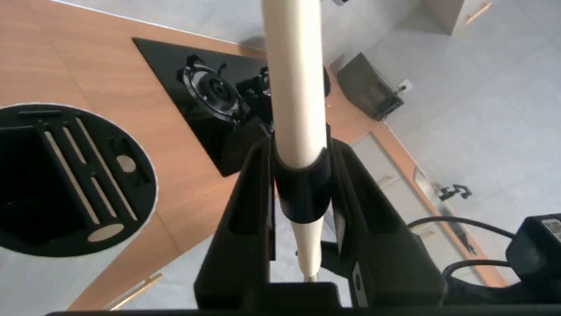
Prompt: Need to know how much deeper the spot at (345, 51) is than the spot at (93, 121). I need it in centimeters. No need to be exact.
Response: About 147 cm.

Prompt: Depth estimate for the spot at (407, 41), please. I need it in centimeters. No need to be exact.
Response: About 177 cm.

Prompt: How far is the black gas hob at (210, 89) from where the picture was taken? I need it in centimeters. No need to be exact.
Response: About 78 cm.

